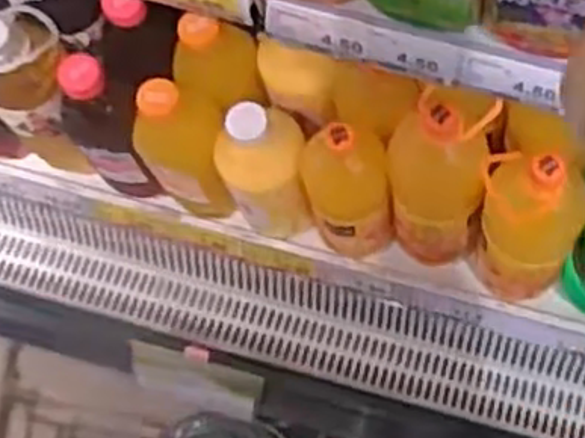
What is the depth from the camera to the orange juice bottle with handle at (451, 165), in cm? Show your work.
Opposite edges: (456, 89), (415, 260)
Real size across the line of sight ≈ 17.5 cm
Size in pixels = √((456 − 415)² + (260 − 89)²) = 176 px
Focal length ≈ 1000 px
Distance = focal length × real size / size in pixels = 1000 × 17.5 / 176 = 99.4 cm
